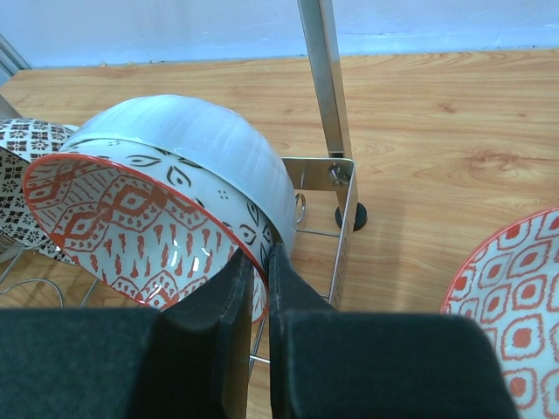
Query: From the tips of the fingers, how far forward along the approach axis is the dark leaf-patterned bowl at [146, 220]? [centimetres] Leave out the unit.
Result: 3.5
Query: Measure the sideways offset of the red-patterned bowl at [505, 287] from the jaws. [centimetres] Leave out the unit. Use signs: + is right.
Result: +10.8
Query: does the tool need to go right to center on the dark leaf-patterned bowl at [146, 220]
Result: no
